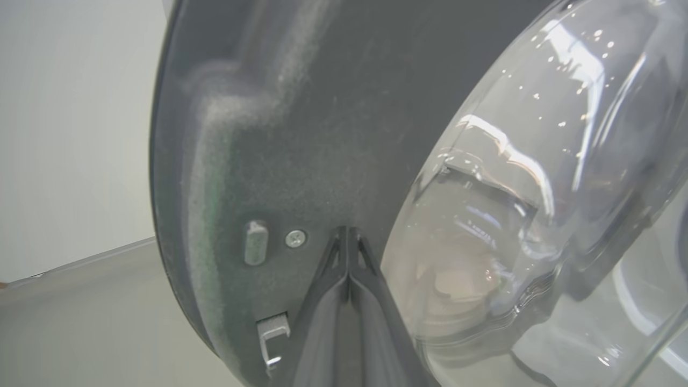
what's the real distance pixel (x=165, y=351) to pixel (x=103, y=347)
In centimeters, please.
12.1 cm
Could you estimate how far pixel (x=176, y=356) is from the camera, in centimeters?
50.2 cm
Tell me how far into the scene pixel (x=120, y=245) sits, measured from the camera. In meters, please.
0.594 m
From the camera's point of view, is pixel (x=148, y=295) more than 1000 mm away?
no
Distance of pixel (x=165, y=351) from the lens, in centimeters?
50.2 cm
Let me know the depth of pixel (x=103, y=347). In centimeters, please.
48.8 cm
